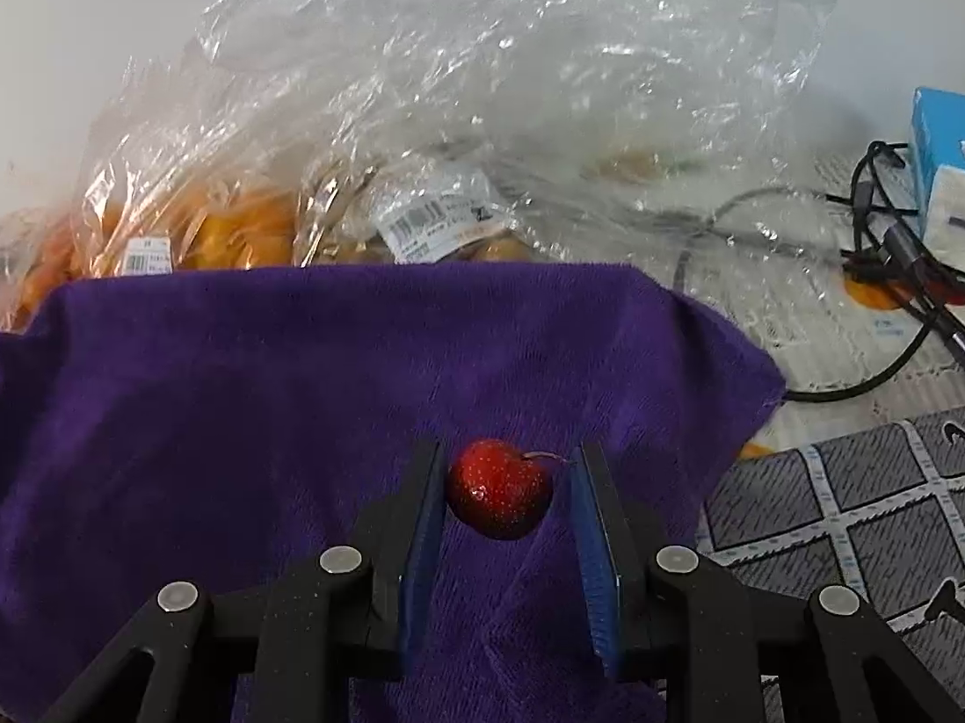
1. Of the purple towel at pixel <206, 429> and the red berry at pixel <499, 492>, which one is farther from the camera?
The purple towel is deeper.
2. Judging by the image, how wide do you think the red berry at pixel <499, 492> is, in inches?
Somewhere near 0.9 in.
